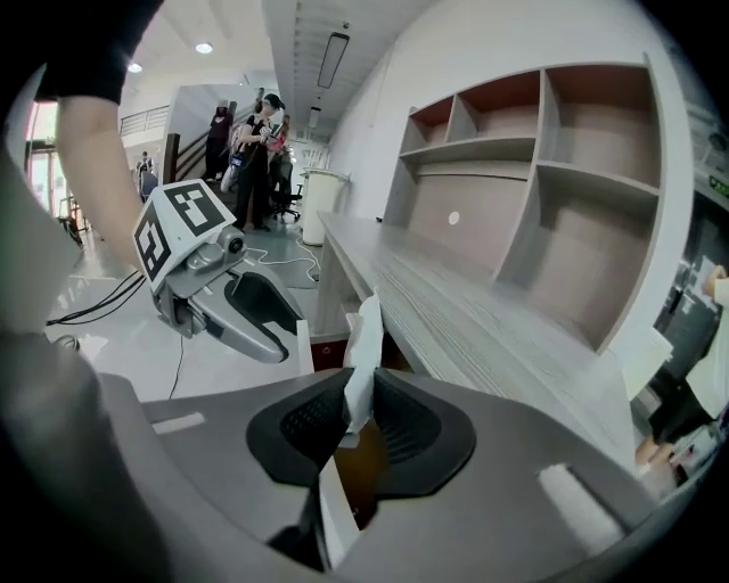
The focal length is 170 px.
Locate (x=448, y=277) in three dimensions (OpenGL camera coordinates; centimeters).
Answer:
(13.0, 1.3, -25.2)

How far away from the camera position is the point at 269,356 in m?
0.13

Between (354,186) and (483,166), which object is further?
(354,186)

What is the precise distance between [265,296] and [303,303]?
69.9 cm

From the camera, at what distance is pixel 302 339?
155 millimetres

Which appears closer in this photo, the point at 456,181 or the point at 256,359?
the point at 256,359

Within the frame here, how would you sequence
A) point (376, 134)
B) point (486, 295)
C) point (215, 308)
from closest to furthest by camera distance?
point (215, 308)
point (486, 295)
point (376, 134)

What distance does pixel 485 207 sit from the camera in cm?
44.3

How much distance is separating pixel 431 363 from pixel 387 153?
1.38 m

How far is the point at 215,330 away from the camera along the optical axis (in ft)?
0.39

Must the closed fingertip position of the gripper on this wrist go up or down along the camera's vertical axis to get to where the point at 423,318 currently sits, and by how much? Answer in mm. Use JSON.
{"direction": "up", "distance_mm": 27}

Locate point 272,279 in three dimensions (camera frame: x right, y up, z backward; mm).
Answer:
(-112, 8, -194)

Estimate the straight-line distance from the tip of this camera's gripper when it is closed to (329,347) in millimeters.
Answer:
96

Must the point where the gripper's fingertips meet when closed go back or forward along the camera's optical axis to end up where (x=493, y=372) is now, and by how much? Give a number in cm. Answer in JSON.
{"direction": "back", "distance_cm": 1.8}

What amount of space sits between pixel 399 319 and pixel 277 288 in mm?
146

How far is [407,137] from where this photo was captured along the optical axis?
2.072ft

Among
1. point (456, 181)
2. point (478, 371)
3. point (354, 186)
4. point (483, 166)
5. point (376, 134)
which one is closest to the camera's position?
point (478, 371)

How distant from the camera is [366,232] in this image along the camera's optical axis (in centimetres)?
45.2

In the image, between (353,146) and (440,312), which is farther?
(353,146)

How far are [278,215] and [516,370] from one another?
3653 millimetres

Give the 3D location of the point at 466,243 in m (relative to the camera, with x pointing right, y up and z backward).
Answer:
(0.343, 0.145, -0.523)

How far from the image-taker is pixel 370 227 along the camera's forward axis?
0.58 metres

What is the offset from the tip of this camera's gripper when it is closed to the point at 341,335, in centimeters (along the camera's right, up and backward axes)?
(-2.2, -0.7, -9.6)

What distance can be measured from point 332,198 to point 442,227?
128.2 cm

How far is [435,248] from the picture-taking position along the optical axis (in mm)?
484

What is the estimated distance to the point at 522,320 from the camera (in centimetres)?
17.0

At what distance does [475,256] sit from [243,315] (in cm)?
59.8
